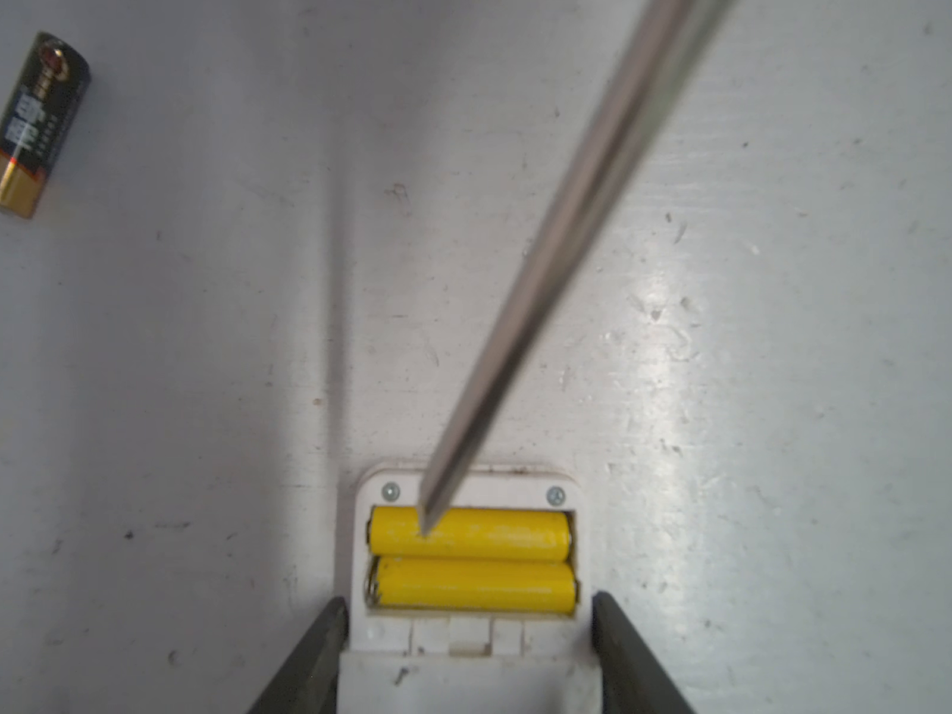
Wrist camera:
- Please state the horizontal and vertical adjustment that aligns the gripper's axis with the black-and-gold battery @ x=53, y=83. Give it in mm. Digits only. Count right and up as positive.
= [-100, 106]
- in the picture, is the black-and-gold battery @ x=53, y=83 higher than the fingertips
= yes
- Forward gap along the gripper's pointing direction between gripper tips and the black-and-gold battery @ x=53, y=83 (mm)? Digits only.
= 64
